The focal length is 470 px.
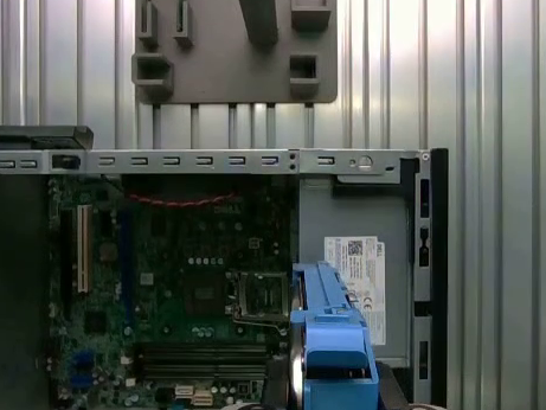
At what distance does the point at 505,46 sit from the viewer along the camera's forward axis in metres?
0.476

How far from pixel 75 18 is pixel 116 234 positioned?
232 mm

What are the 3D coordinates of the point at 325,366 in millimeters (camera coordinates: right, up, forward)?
(15, -47, 135)

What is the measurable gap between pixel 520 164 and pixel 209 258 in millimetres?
339

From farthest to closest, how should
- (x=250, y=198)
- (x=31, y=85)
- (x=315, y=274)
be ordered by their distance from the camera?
(x=31, y=85)
(x=250, y=198)
(x=315, y=274)

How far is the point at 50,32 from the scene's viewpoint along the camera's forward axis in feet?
1.644

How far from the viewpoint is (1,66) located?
504 mm

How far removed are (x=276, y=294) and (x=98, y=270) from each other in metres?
0.181

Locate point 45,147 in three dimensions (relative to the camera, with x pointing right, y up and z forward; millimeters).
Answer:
(-167, 42, 351)

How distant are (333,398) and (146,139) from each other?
416 mm

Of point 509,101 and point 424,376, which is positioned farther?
point 509,101

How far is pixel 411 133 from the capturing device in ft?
1.584

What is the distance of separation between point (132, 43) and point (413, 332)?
39.8 cm

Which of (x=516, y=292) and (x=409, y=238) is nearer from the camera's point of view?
(x=409, y=238)

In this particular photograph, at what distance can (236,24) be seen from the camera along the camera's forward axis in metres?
0.482

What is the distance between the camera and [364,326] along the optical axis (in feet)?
0.504

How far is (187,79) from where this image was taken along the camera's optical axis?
1.594 ft

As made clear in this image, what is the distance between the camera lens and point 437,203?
31.4 centimetres

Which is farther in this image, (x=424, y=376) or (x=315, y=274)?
(x=424, y=376)

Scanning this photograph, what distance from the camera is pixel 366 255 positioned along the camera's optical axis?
32.9cm

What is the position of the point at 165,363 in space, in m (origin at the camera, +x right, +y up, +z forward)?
(-0.108, -0.159, 0.477)

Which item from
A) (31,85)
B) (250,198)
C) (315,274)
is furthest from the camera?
(31,85)

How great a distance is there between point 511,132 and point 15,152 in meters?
0.453
